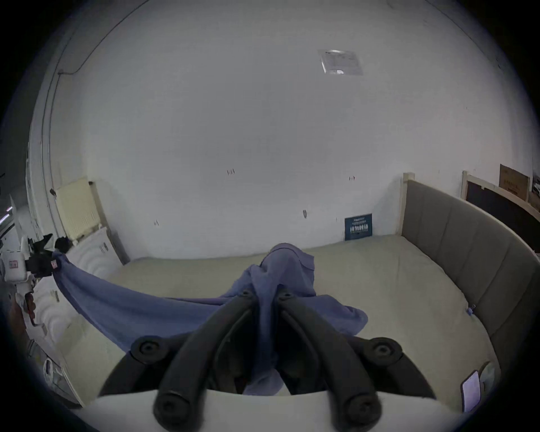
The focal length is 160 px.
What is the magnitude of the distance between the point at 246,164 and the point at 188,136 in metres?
0.363

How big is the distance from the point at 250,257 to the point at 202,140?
682 millimetres

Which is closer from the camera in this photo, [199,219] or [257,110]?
[257,110]

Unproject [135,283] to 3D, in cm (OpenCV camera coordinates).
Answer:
(-84.4, 42.4, 71.3)

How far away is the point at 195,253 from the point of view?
97.4 cm

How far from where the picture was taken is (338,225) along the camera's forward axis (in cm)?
83.3

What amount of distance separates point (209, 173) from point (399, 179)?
1063 millimetres

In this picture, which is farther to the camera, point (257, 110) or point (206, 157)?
point (206, 157)

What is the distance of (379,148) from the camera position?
664mm

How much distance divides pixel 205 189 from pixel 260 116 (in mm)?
473

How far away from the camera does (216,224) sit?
88.5 centimetres

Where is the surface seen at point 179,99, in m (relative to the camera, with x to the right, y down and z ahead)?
(-0.498, -0.645, 0.634)

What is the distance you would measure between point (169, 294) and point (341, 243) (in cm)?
94.6

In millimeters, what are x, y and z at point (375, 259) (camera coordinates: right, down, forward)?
(483, 198, 615)

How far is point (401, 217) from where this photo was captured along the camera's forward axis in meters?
0.724

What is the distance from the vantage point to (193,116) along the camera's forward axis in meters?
0.675

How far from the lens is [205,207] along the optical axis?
855 mm

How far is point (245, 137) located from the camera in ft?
2.327

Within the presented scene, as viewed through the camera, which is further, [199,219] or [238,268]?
[199,219]

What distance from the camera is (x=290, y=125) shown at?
0.676m

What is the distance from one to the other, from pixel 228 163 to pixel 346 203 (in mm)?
648
